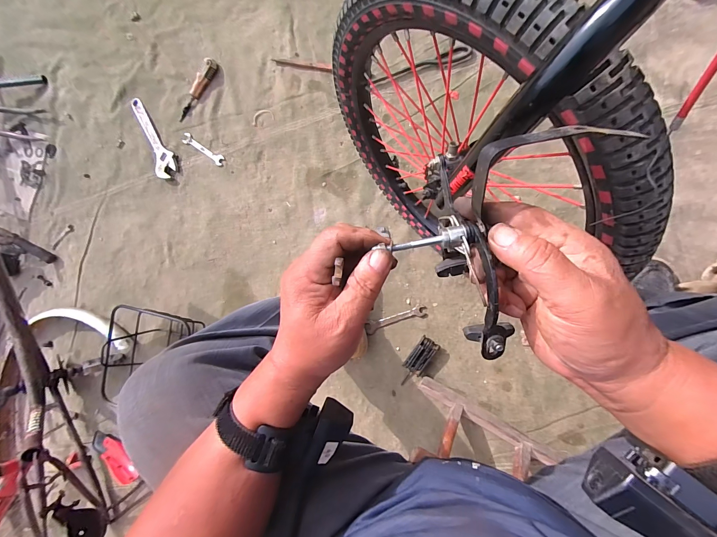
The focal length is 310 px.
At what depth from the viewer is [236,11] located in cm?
81.4

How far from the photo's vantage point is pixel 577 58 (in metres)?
0.202

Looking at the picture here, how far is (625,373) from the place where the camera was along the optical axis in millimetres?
171

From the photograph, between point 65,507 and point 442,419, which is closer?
point 442,419

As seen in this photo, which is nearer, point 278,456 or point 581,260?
point 581,260

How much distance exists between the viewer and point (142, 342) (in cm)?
88.3

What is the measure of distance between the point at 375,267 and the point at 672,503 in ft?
0.682

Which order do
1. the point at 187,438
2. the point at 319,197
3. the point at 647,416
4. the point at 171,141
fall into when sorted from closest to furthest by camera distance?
the point at 647,416 < the point at 187,438 < the point at 319,197 < the point at 171,141

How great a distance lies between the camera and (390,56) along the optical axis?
2.347 feet

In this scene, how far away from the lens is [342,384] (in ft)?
2.463

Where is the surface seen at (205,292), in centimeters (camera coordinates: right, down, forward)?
(-41.8, 6.5, 85.0)

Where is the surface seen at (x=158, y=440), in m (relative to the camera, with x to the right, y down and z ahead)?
(-0.185, 0.159, 0.287)

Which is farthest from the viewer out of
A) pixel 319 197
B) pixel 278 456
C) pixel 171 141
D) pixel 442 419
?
pixel 171 141

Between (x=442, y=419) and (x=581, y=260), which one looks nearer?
(x=581, y=260)

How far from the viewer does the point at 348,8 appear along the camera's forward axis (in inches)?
13.74

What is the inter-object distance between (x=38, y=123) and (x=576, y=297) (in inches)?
53.93

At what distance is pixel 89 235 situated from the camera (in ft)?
2.996

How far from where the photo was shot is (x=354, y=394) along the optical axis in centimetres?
74.5

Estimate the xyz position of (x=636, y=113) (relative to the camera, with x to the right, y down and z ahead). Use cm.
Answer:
(19.7, -11.0, 22.1)

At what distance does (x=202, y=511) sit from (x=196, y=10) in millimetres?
1105

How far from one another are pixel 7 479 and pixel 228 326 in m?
1.035

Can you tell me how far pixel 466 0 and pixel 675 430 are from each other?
31.5 centimetres

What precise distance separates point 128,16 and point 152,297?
2.576ft
